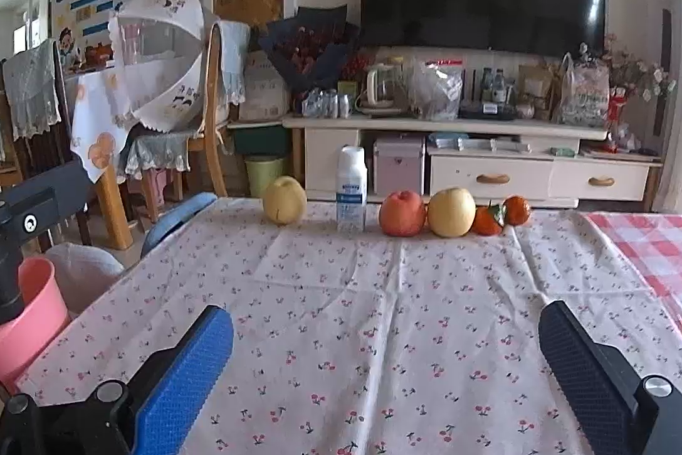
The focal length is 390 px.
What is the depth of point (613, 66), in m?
1.619
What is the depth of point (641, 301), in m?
0.434
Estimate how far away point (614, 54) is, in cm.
165.9
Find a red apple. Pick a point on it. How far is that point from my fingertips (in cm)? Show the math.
Where the fingertips would meet: pixel (392, 307), depth: about 12.9 cm
Red apple: pixel (402, 214), depth: about 60.6 cm
Forward = object depth - fingertip depth = 60.6 - 12.9 = 47.7 cm
Right of the fingertips: about 1.9 cm
Down from the fingertips: about -1.6 cm
Straight-line distance = sqrt(forward^2 + right^2 + down^2) = sqrt(47.7^2 + 1.9^2 + (-1.6)^2) = 47.8 cm
